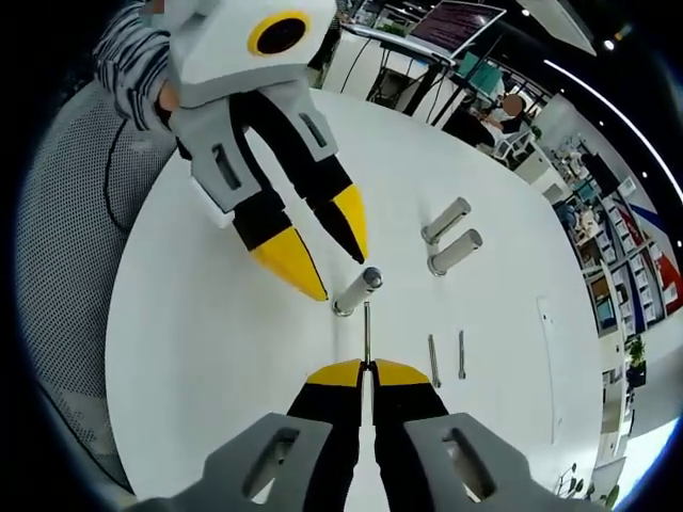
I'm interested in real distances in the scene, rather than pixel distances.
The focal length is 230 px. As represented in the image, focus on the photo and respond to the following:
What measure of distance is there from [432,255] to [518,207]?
402 mm

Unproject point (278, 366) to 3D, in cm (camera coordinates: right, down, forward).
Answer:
(-5.6, 7.6, 14.3)

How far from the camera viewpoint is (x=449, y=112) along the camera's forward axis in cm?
160.1

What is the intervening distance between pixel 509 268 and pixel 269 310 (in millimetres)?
346

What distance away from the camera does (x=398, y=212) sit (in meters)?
0.259

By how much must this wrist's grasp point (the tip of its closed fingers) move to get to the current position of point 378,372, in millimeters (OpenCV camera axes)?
(7, -9, -28)

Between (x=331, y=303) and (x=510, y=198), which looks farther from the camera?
(x=510, y=198)

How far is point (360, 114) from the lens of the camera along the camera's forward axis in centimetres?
35.7

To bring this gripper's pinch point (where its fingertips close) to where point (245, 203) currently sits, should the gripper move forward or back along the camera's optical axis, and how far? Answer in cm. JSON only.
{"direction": "back", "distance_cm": 3.2}

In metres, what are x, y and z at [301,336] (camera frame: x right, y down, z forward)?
(-0.041, 0.057, 0.160)

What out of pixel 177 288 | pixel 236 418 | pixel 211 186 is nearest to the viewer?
pixel 211 186

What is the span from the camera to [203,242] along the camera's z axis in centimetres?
16.2

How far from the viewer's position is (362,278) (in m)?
0.131

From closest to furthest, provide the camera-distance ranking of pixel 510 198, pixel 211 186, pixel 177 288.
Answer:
pixel 211 186, pixel 177 288, pixel 510 198

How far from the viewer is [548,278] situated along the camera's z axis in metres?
0.362

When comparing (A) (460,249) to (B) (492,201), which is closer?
(A) (460,249)

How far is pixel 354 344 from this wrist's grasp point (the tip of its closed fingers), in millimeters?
46

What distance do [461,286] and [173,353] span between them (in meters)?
0.290

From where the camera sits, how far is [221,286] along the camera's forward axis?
153 millimetres

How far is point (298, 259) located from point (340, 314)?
0.083 meters

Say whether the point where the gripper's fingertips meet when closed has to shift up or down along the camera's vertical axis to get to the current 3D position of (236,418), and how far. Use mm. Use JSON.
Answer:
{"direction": "down", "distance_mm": 49}

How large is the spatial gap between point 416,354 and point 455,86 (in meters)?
2.104

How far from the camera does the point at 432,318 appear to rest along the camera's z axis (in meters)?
0.209

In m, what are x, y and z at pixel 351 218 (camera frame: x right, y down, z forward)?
(-0.002, -0.025, 0.132)

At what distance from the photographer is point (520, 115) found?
4.936 feet

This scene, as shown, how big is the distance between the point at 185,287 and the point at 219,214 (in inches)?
3.84

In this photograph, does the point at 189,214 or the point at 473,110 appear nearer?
the point at 189,214
